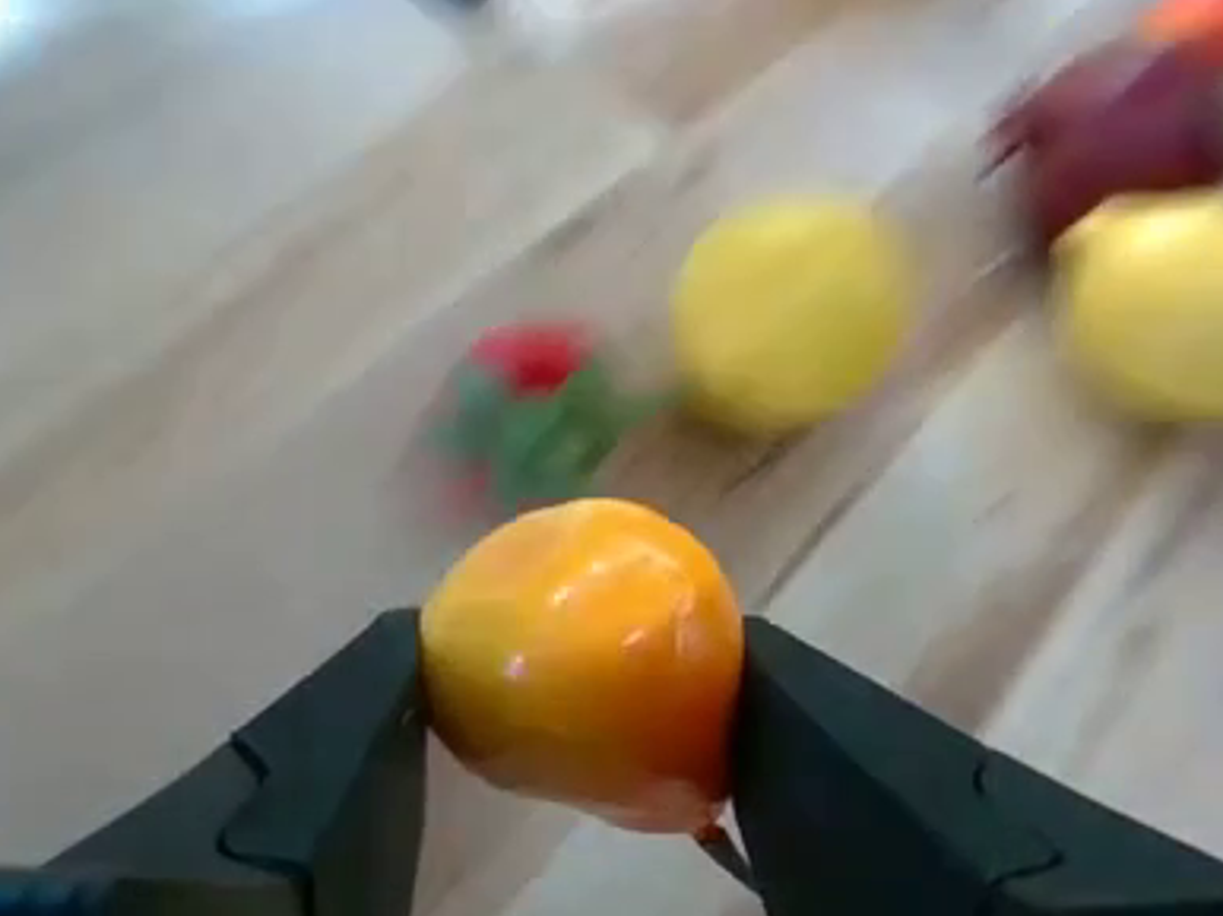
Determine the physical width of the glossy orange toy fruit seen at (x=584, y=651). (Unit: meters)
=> 0.028 m
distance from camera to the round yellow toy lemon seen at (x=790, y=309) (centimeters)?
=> 18.8 cm
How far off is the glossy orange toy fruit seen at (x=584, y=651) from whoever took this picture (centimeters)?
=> 8.5 cm
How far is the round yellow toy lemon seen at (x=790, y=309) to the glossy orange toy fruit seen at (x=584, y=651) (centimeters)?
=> 12.4 cm
